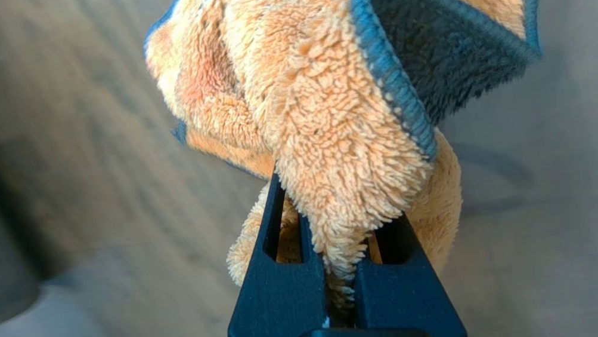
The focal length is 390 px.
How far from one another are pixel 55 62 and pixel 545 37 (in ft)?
0.880

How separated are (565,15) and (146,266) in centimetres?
33.3

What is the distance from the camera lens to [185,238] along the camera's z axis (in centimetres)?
29.3

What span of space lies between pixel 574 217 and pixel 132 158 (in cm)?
26.3

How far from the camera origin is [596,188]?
0.172 m

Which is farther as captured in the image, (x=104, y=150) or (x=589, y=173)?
(x=104, y=150)

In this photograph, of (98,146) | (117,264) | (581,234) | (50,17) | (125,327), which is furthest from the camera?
(125,327)

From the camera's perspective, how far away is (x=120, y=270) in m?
0.350

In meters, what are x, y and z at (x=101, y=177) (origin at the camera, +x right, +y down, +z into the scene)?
(-0.150, 0.007, 0.286)

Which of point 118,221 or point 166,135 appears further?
point 118,221

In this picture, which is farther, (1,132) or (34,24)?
(1,132)

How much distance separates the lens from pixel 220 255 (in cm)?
29.0

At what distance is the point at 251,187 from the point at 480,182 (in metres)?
0.131

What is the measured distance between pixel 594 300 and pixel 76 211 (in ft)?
1.206

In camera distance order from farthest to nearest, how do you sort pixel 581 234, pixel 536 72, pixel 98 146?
pixel 98 146
pixel 581 234
pixel 536 72

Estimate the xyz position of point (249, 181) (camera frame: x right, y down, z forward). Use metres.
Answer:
(-0.032, 0.009, 0.240)

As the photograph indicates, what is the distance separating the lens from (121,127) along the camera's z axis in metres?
0.251

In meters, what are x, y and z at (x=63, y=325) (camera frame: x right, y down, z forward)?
(-0.278, 0.185, 0.447)

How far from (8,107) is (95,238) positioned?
127 millimetres

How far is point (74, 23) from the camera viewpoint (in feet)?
0.713

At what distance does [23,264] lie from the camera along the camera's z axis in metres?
0.357

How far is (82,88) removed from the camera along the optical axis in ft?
0.799

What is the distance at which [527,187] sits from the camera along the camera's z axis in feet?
0.599
